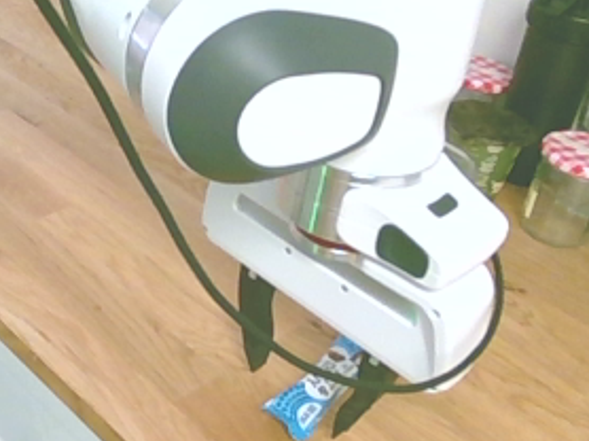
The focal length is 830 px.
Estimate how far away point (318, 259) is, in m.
0.50
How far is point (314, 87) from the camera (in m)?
0.35
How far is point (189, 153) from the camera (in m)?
0.36
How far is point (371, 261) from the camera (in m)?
0.45
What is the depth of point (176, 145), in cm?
36.6
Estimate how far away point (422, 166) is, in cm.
42.9
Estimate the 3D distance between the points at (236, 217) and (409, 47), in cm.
19.0
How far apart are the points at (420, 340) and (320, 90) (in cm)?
17.9
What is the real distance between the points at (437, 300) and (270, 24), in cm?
18.0
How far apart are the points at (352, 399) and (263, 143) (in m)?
0.24
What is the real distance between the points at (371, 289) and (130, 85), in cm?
18.9
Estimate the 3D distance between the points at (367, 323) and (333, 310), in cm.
2.5
